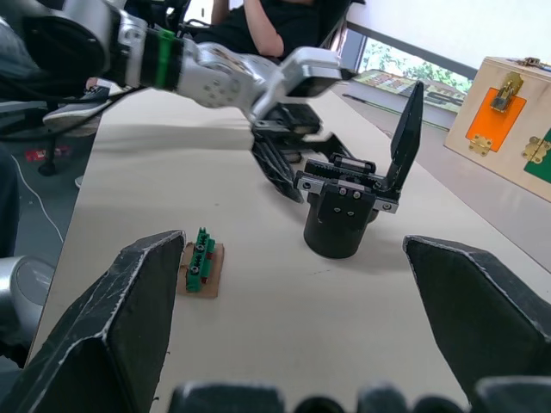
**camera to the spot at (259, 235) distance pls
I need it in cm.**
I'd estimate 27.2 centimetres.

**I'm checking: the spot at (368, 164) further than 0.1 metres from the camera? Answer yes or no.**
yes

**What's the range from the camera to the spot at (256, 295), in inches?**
That's 8.7 inches.

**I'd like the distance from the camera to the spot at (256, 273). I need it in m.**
Depth: 0.239 metres.

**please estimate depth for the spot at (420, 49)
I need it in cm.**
The spot at (420, 49) sits about 112.5 centimetres away.

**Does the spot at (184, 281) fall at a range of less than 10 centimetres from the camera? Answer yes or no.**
no

